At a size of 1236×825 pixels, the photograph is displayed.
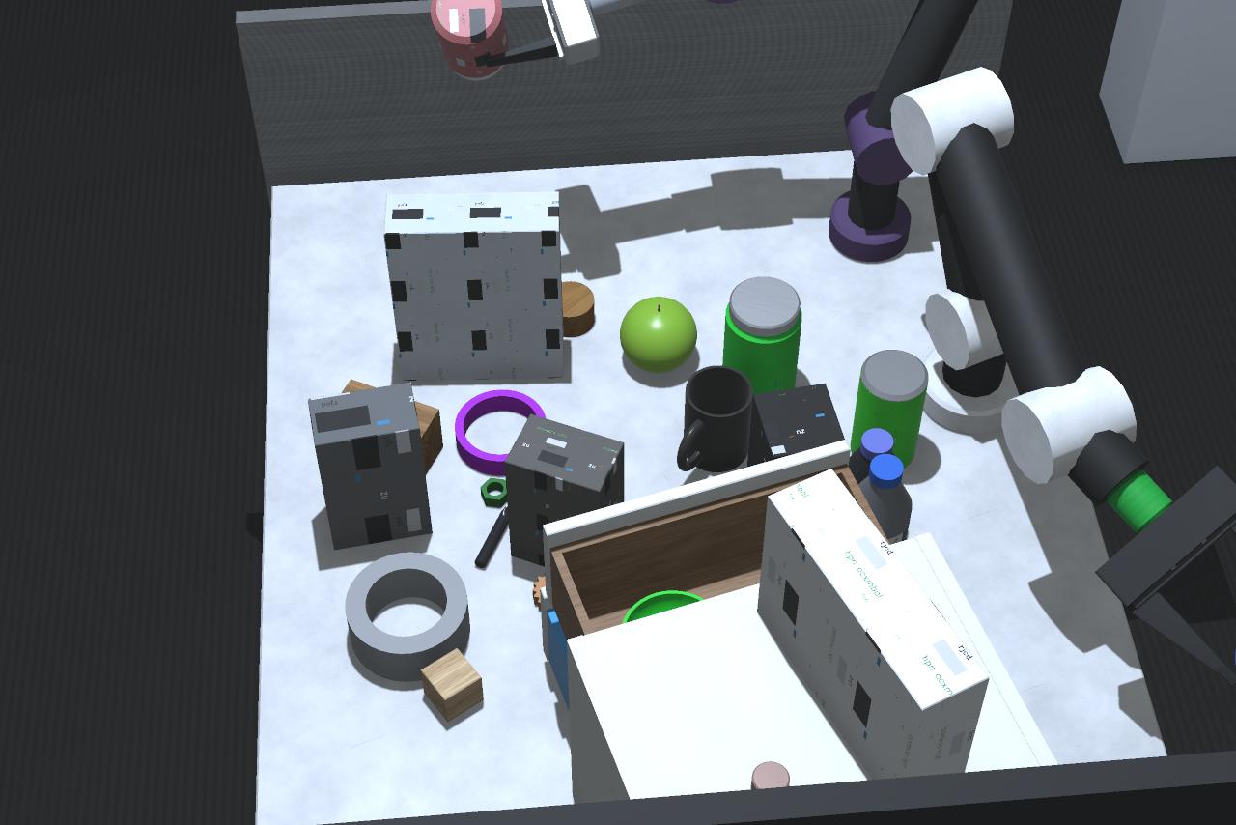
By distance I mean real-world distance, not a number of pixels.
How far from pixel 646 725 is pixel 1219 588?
1725 millimetres

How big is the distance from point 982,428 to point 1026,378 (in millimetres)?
270

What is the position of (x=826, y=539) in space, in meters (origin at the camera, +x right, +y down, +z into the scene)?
(0.153, 0.093, 1.487)

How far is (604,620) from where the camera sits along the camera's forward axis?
176.9cm

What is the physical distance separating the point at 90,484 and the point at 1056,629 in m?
1.765

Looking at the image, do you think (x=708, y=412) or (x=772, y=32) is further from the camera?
(x=772, y=32)

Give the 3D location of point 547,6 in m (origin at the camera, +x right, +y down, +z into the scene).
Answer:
(-0.068, -0.395, 1.970)

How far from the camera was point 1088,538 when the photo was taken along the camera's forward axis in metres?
1.993

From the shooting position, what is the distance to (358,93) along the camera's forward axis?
2.246 m

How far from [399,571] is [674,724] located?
0.436 m

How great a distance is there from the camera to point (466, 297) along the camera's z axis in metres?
2.024

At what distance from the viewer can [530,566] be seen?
6.470 ft

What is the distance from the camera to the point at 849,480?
176.2 centimetres

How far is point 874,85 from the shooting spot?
7.564ft

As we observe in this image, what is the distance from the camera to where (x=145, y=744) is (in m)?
2.881

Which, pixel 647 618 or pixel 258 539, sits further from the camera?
pixel 258 539

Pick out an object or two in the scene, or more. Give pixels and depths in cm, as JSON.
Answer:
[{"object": "can", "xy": [891, 400], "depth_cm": 195.1}]

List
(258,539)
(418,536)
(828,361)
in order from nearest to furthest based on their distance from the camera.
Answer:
(418,536) < (828,361) < (258,539)
